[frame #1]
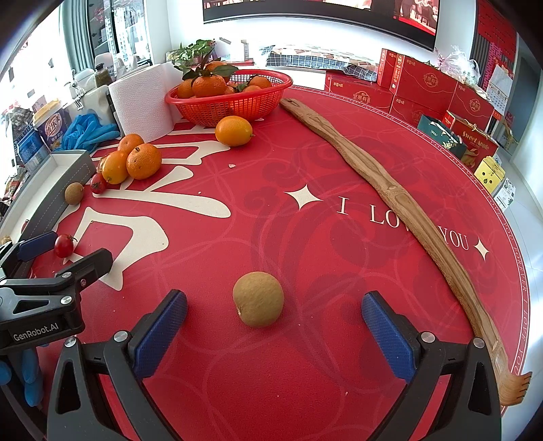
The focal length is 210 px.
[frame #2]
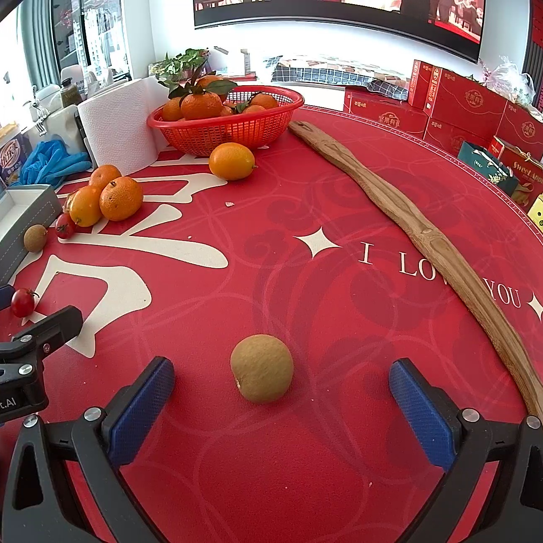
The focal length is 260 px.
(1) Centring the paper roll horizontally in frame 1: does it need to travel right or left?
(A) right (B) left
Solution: (A)
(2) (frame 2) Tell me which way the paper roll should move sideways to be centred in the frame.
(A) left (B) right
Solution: (B)
